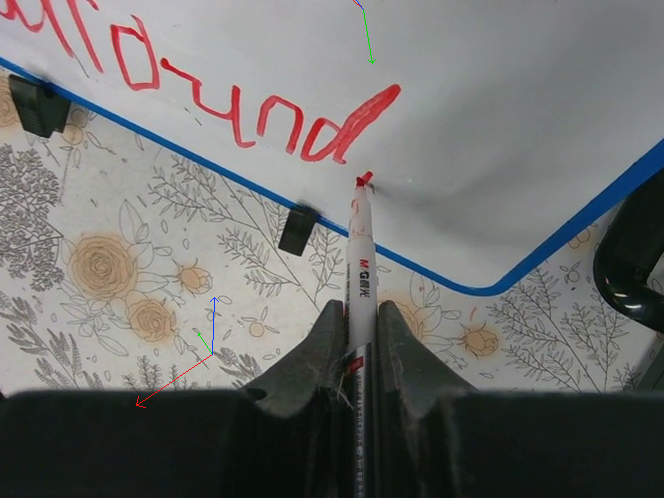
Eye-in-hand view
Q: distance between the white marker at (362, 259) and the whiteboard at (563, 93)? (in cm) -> Approximately 7.2 centimeters.
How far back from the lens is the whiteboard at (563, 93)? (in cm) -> Approximately 11.6 centimeters.
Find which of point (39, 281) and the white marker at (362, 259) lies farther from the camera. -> Point (39, 281).
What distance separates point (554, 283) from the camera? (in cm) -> Approximately 25.0 centimeters.
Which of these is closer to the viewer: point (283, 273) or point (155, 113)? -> Point (155, 113).
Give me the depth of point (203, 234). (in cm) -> Approximately 26.5 centimeters.
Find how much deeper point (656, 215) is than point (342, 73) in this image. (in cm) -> Approximately 6.9 centimeters.
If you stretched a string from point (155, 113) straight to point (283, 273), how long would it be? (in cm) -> Approximately 10.7 centimeters.
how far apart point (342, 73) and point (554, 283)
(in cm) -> Approximately 18.0 centimeters.
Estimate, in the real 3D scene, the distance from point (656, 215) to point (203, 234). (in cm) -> Approximately 24.3 centimeters.
